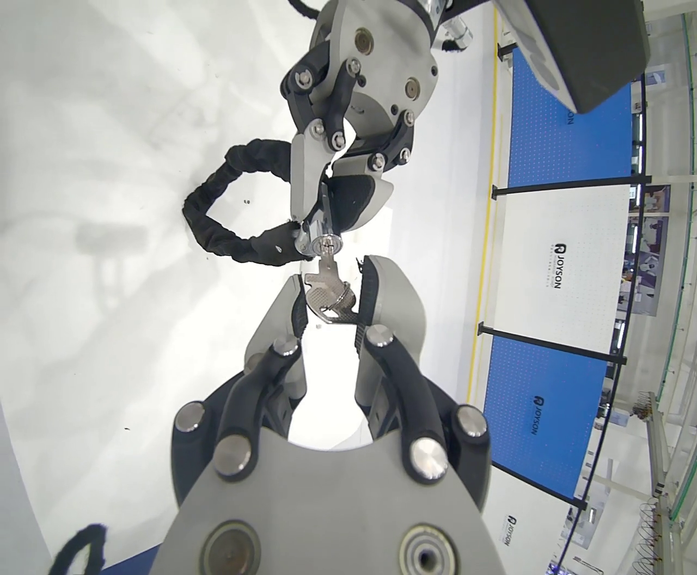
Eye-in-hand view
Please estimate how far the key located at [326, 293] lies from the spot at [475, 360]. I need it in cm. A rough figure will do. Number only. 331
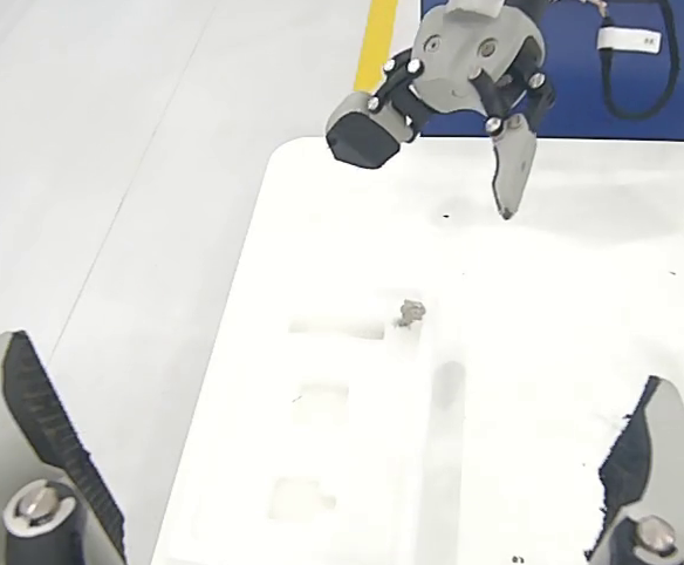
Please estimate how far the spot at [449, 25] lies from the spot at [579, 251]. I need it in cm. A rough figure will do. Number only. 36
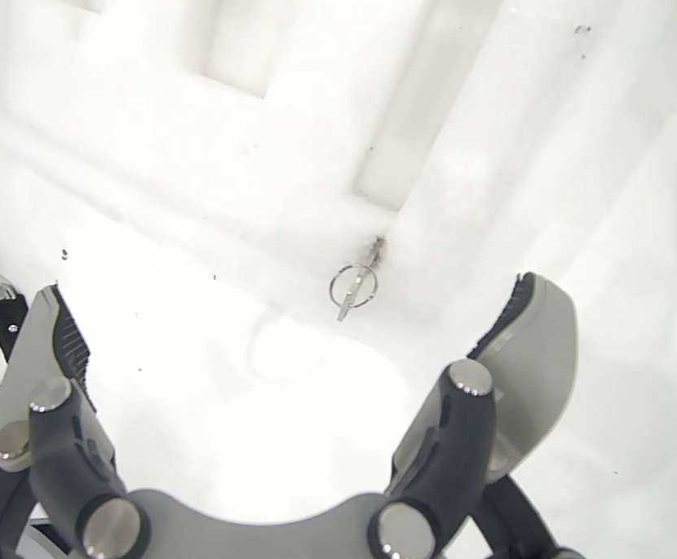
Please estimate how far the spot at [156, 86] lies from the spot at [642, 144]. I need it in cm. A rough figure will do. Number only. 21
